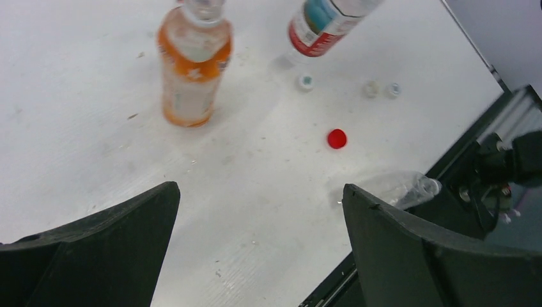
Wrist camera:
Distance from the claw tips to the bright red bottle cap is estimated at 33 centimeters.
